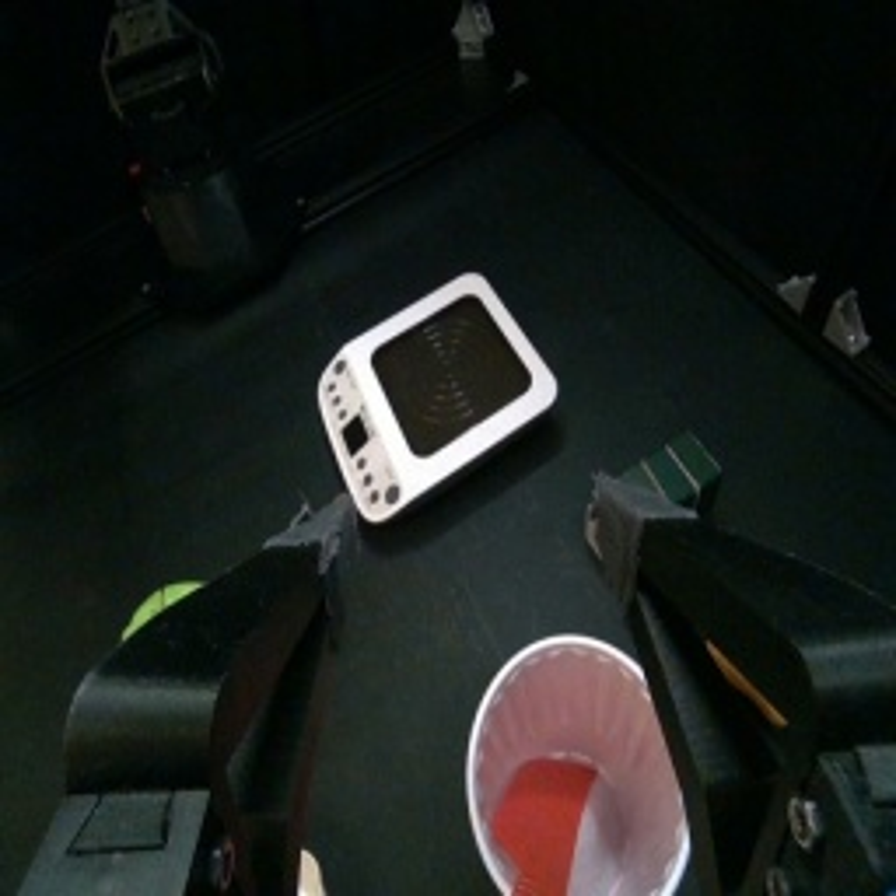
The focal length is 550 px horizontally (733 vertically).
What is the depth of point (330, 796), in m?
0.361
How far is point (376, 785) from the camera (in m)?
0.360
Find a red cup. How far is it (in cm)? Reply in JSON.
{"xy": [579, 789], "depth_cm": 31.9}
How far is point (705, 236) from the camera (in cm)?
54.2
